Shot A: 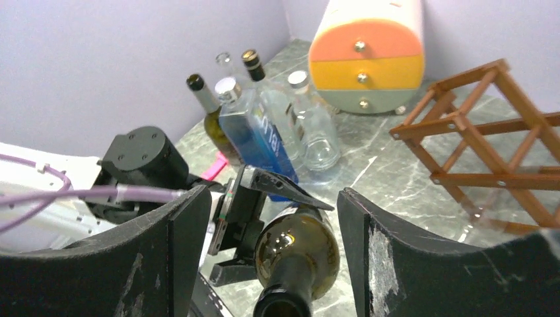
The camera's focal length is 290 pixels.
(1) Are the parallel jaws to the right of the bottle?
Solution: no
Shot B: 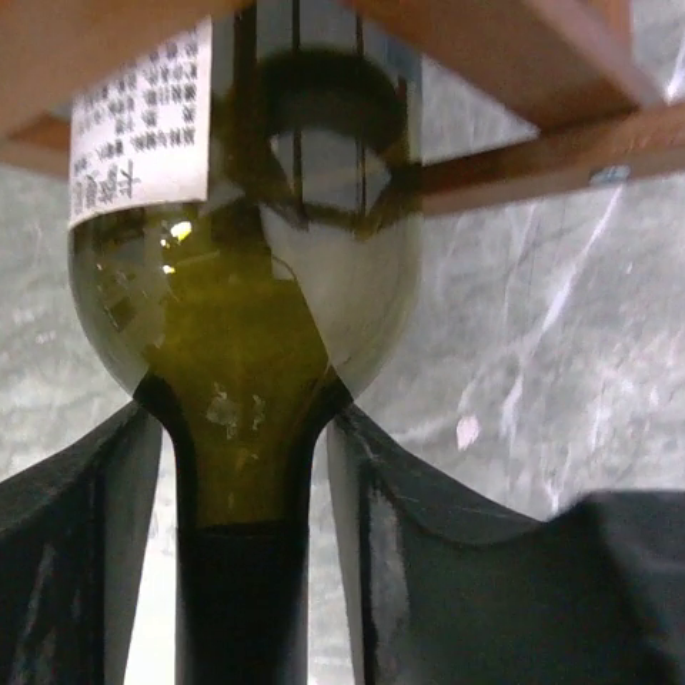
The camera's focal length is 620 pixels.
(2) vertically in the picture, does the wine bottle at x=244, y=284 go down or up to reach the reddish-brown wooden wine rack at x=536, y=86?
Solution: up
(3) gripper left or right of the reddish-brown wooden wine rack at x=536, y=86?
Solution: left
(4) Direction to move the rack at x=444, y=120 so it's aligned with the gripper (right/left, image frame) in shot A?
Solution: left
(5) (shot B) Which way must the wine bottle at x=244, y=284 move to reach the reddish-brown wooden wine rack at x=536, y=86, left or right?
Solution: right
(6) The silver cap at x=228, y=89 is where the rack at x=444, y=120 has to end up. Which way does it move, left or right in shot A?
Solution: left
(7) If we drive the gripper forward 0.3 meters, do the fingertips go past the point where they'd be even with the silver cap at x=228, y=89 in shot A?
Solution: yes
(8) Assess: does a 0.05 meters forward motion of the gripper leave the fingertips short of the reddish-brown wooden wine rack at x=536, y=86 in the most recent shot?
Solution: no
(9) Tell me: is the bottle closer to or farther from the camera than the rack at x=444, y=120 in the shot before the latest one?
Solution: closer
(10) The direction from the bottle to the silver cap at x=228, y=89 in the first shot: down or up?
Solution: up
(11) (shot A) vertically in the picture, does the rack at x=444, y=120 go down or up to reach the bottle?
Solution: down
